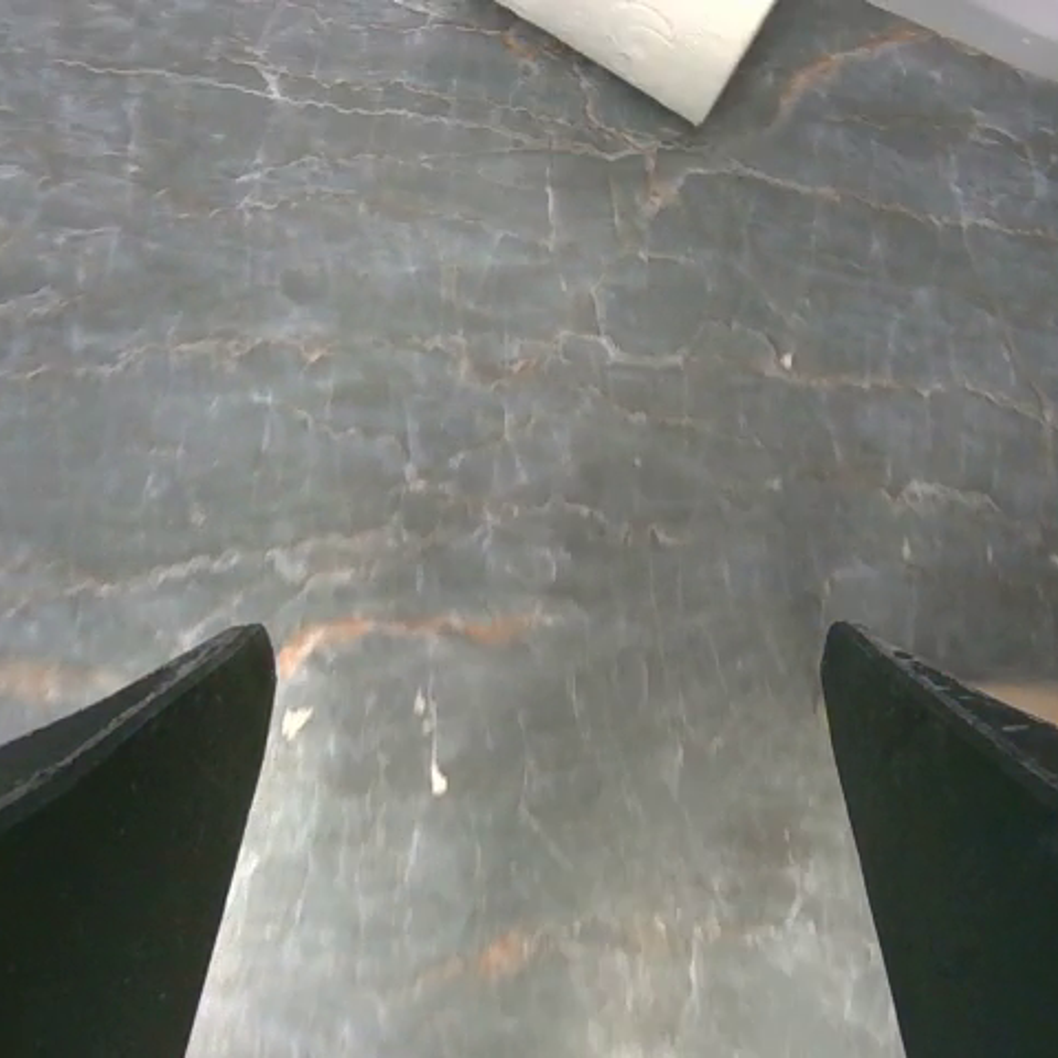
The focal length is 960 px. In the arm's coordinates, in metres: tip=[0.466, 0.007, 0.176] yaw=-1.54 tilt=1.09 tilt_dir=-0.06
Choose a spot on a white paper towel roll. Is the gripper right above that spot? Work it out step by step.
White paper towel roll: at (671, 45)
Where the gripper would land: (469, 691)
Gap right in the picture ≈ 0.053 m
Gap up in the picture ≈ 0.187 m
Picture right, in the arm's axes = (cos(yaw), sin(yaw)) = (cos(-1.54), sin(-1.54)) = (0.031, -1.000)
Picture up, in the arm's axes = (-sin(yaw), cos(yaw)) = (1.000, 0.031)
Move = gap right × picture right + gap up × picture up = 0.053 × (0.031, -1.000) + 0.187 × (1.000, 0.031) = (0.189, -0.047) m
Target = tip + move = (0.466, 0.007) + (0.189, -0.047) = (0.655, -0.040) m
Length of the move = √(0.189² + (-0.047)²) = 0.195 m
Lined up (within 0.02 m)? 0.195 ≥ 0.02, so no
